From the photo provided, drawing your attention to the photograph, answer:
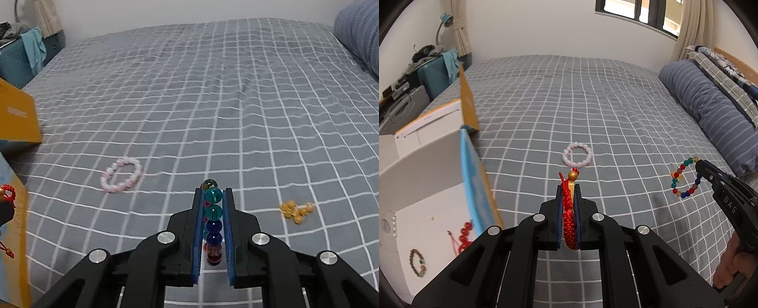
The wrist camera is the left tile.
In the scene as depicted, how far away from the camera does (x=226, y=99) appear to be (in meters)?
0.49

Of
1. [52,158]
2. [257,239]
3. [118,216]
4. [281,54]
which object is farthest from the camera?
[281,54]

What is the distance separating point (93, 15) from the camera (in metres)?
0.97

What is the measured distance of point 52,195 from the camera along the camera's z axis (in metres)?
0.32

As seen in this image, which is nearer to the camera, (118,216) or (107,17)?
(118,216)

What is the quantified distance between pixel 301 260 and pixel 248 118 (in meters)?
0.38

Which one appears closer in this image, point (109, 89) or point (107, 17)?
point (109, 89)

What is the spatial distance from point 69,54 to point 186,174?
1068mm

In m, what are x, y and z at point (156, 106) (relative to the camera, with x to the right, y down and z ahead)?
(-0.078, -0.109, 0.502)

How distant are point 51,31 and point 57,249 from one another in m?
1.23

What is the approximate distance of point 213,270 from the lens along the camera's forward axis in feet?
0.70

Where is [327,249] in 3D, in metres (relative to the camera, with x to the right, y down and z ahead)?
(0.154, 0.114, 0.199)

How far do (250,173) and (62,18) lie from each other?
1.39 metres

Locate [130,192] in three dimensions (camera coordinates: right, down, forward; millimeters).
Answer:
(-88, 56, 314)

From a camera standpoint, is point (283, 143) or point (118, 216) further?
point (283, 143)

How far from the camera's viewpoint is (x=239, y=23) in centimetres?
83.9

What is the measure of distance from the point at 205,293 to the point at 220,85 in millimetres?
480

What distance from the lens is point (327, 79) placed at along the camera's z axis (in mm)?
516

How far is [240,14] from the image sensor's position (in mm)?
886

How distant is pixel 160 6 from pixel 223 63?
580 mm

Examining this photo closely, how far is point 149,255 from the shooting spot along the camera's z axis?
0.07 metres

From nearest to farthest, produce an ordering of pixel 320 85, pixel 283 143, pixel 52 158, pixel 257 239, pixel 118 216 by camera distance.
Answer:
pixel 257 239, pixel 118 216, pixel 283 143, pixel 52 158, pixel 320 85

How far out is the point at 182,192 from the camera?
11.85 inches
